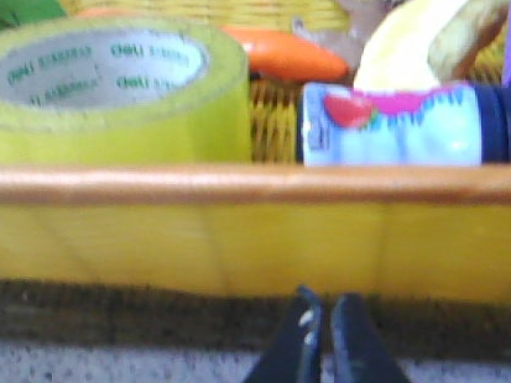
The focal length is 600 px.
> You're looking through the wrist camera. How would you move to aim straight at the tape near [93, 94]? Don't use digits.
Left four inches, up zero inches
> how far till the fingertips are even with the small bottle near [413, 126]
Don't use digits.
Four inches
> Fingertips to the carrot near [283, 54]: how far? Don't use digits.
Eight inches
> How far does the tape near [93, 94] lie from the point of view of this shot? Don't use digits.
Eleven inches
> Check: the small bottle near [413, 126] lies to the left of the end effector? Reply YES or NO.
NO
